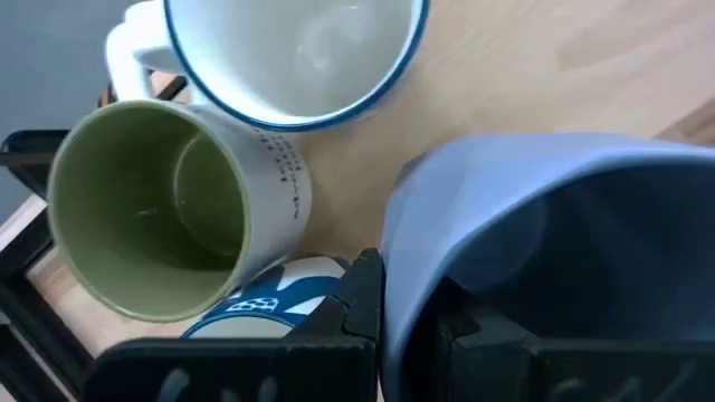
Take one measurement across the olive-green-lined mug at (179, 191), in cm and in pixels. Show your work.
True size ≈ 9.7 cm
Edges: (134, 317), (209, 111)
Size in pixels = √((209 - 134)² + (317 - 111)²) = 219 px
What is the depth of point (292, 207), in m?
0.184
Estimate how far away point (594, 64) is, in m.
0.193
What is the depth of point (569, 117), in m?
0.199
